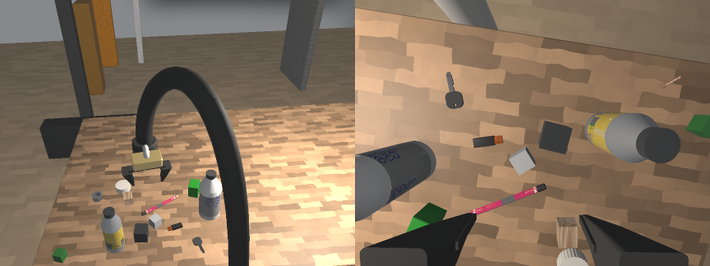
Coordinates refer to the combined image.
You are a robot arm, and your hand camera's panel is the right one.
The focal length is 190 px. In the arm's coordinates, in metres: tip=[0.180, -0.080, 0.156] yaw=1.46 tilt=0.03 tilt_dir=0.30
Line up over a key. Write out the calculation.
Key: at (453, 95)
Going straight down, the gripper lands at: (530, 161)
Error right in the picture ≈ -0.115 m
Error up in the picture ≈ 0.097 m
Picture right, in the arm's axes = (cos(yaw), sin(yaw)) = (cos(1.46), sin(1.46)) = (0.111, 0.994)
Picture up, in the arm's axes = (-sin(yaw), cos(yaw)) = (-0.994, 0.111)
Move = error right · picture right + error up · picture up = -0.115 · (0.111, 0.994) + 0.097 · (-0.994, 0.111) = (-0.109, -0.104) m
Goal = tip + move = (0.180, -0.080) + (-0.109, -0.104) = (0.071, -0.184) m
Distance to move = √((-0.109)² + (-0.104)²) = 0.151 m
Lined up to begin with (within 0.02 m)? 0.151 ≥ 0.02, so no
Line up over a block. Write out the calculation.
Block: at (522, 161)
Going straight down, the gripper lands at: (530, 161)
Error right in the picture ≈ -0.010 m
Error up in the picture ≈ 0.002 m
Picture right, in the arm's axes = (cos(yaw), sin(yaw)) = (cos(1.46), sin(1.46)) = (0.111, 0.994)
Picture up, in the arm's axes = (-sin(yaw), cos(yaw)) = (-0.994, 0.111)
Move = error right · picture right + error up · picture up = -0.010 · (0.111, 0.994) + 0.002 · (-0.994, 0.111) = (-0.003, -0.010) m
Goal = tip + move = (0.180, -0.080) + (-0.003, -0.010) = (0.177, -0.090) m
Distance to move = √((-0.003)² + (-0.010)²) = 0.010 m
Lined up to begin with (within 0.02 m)? 0.010 < 0.02, so yes
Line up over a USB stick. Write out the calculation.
USB stick: at (487, 141)
Going straight down, the gripper lands at: (530, 161)
Error right in the picture ≈ -0.065 m
Error up in the picture ≈ 0.027 m
Picture right, in the arm's axes = (cos(yaw), sin(yaw)) = (cos(1.46), sin(1.46)) = (0.111, 0.994)
Picture up, in the arm's axes = (-sin(yaw), cos(yaw)) = (-0.994, 0.111)
Move = error right · picture right + error up · picture up = -0.065 · (0.111, 0.994) + 0.027 · (-0.994, 0.111) = (-0.034, -0.062) m
Goal = tip + move = (0.180, -0.080) + (-0.034, -0.062) = (0.146, -0.142) m
Distance to move = √((-0.034)² + (-0.062)²) = 0.071 m
Lined up to begin with (within 0.02 m)? 0.071 ≥ 0.02, so no
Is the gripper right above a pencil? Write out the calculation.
Pencil: at (509, 199)
Going straight down, the gripper lands at: (530, 161)
Error right in the picture ≈ -0.032 m
Error up in the picture ≈ -0.066 m
Picture right, in the arm's axes = (cos(yaw), sin(yaw)) = (cos(1.46), sin(1.46)) = (0.111, 0.994)
Picture up, in the arm's axes = (-sin(yaw), cos(yaw)) = (-0.994, 0.111)
Move = error right · picture right + error up · picture up = -0.032 · (0.111, 0.994) + (-0.066) · (-0.994, 0.111) = (0.062, -0.039) m
Goal = tip + move = (0.180, -0.080) + (0.062, -0.039) = (0.242, -0.119) m
Distance to move = √(0.062² + (-0.039)²) = 0.073 m
Lined up (within 0.02 m)? 0.073 ≥ 0.02, so no
